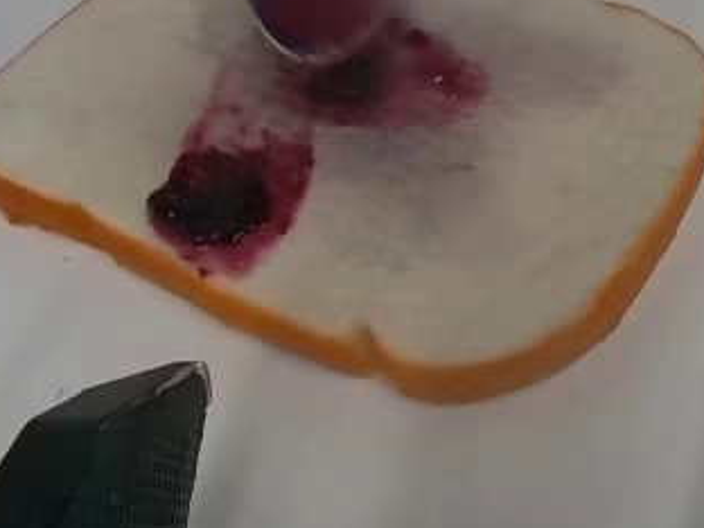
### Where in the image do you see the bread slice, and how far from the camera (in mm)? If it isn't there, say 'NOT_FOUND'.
(488, 197), 170 mm

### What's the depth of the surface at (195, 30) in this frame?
206 mm

